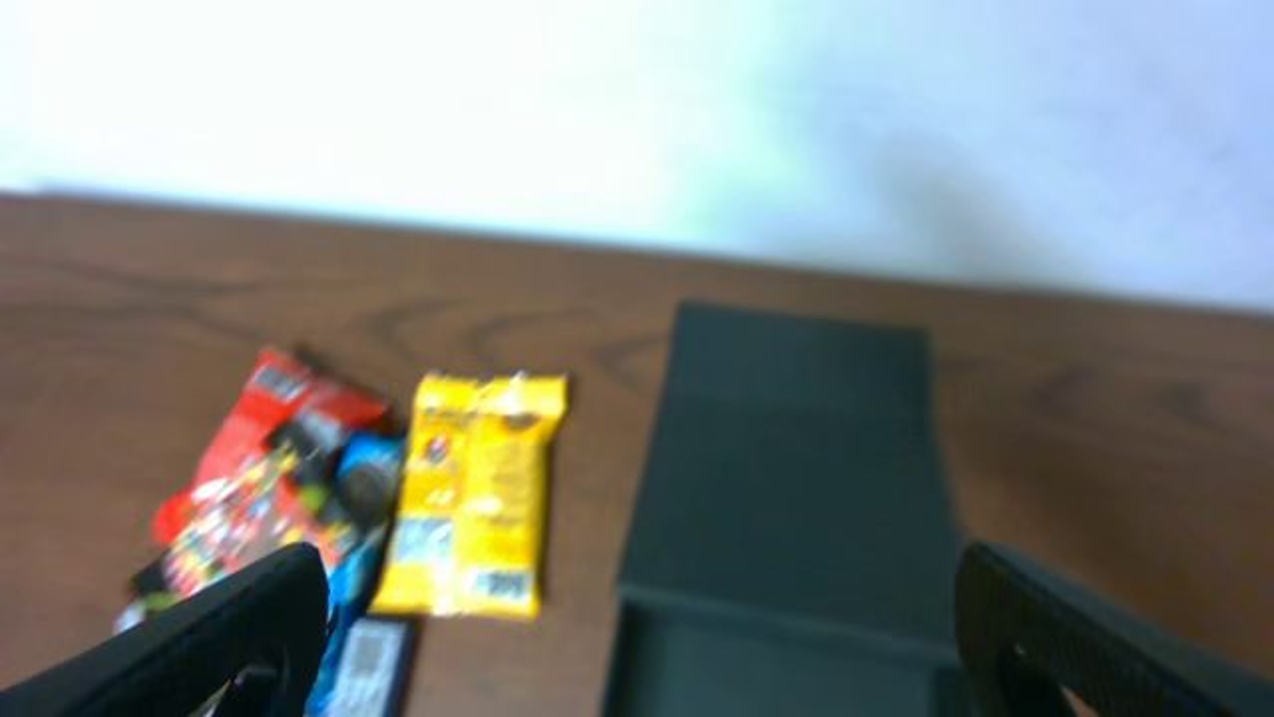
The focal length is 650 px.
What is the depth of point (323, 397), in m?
0.486
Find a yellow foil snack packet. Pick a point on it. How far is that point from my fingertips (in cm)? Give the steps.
Where the fingertips would meet: pixel (629, 592), depth ≈ 9.5 cm
Yellow foil snack packet: pixel (462, 560), depth ≈ 42.8 cm
Forward = object depth − fingertip depth = 42.8 − 9.5 = 33.3 cm
Right of the fingertips ≈ -11.2 cm
Down from the fingertips ≈ 10.1 cm
Distance = √(forward² + right² + down²) = √(33.3² + (-11.2)² + 10.1²) = 36.6 cm
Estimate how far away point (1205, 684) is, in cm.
5.6
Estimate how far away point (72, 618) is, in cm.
45.7
